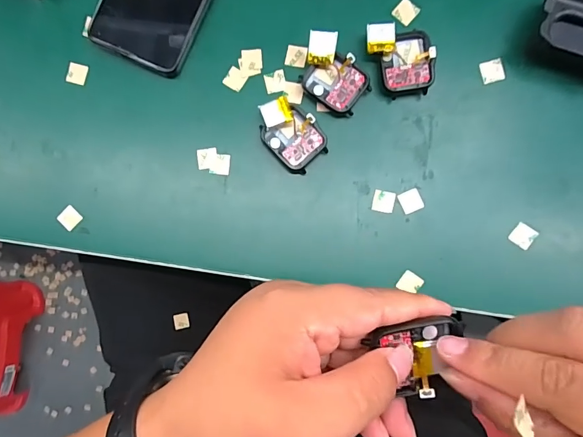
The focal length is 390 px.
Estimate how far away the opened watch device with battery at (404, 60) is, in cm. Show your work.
Opposite edges: (407, 32), (407, 94)
Actual span ≈ 4.6 cm
Span in pixels = 94 - 32 = 62 px
Depth = focal length · actual span / span in pixels = 390 · 4.6 / 62 = 28.9 cm
